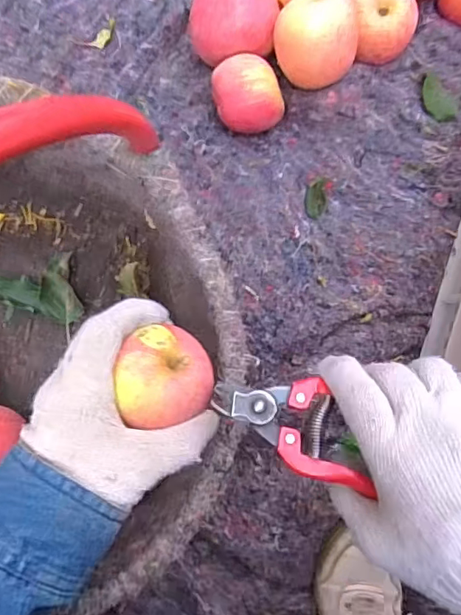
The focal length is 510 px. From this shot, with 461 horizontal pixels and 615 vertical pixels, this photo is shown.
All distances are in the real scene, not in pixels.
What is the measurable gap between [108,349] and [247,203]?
0.290 meters

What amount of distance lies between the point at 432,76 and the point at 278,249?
0.883 feet

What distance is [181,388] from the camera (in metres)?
0.294

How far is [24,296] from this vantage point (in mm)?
513

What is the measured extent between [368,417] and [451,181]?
1.311 feet

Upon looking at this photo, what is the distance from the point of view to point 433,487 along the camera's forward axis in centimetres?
23.7

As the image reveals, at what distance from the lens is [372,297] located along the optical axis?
0.538m

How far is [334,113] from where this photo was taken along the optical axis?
0.532m

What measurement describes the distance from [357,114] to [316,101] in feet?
0.151

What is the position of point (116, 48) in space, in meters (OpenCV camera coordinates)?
(-0.124, -0.283, 0.561)

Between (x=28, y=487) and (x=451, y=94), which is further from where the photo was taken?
(x=451, y=94)

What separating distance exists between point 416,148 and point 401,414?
401mm

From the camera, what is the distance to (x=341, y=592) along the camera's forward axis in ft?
1.639

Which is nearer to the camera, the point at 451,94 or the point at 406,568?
the point at 406,568

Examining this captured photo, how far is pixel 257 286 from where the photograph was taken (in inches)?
20.69

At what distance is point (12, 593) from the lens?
247mm

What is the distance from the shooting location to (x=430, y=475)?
0.238m

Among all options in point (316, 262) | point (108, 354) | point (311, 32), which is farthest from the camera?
point (316, 262)

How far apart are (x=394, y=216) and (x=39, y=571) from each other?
1.526 feet

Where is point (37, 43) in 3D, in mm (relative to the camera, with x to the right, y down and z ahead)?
(-214, -293, 573)

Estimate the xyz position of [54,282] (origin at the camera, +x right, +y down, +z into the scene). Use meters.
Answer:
(-0.176, -0.025, 0.516)

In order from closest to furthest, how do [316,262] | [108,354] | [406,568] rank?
[406,568], [108,354], [316,262]
